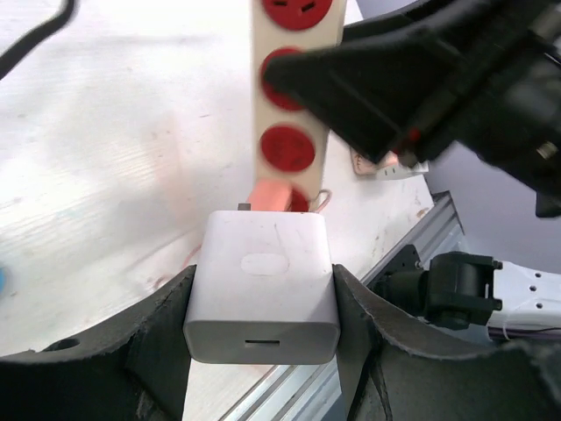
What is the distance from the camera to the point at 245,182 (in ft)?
1.260

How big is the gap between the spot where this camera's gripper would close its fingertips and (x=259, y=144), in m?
0.093

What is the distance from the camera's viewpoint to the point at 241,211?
144 millimetres

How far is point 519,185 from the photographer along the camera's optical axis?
60.0cm

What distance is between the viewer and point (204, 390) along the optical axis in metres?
0.315

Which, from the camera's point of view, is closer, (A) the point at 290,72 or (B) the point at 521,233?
(A) the point at 290,72

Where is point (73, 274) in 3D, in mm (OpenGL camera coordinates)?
(-166, -48, -264)

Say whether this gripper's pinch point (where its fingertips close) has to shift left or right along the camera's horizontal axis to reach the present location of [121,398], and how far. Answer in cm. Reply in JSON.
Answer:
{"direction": "left", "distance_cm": 2.6}

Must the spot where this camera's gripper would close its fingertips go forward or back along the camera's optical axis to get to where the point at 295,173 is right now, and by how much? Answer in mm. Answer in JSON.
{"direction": "forward", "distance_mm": 71}

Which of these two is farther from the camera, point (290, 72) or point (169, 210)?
point (169, 210)

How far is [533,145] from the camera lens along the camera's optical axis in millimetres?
166

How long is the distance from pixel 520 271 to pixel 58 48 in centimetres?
50.6

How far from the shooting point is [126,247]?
0.959 feet

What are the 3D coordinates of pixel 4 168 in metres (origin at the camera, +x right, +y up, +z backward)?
(-0.207, 0.033, -0.248)

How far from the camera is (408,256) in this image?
21.66 inches

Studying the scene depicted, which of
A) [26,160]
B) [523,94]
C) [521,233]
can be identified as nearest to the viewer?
[523,94]

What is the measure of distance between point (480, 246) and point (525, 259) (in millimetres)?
79

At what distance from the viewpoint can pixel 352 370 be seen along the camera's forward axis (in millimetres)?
103

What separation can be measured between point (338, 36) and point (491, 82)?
2.90 inches

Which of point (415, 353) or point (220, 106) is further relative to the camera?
point (220, 106)

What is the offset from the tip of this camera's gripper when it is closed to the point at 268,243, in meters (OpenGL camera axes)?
(0.001, 0.013, 0.015)

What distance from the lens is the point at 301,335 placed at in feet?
0.382

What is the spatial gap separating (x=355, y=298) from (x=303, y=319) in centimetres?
2.1

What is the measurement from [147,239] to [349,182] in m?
0.299

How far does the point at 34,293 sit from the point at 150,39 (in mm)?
254

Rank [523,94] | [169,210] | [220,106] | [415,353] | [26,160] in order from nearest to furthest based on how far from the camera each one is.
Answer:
[415,353] < [523,94] < [26,160] < [169,210] < [220,106]

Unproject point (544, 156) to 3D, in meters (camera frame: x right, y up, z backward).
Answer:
(0.129, 0.028, -0.168)
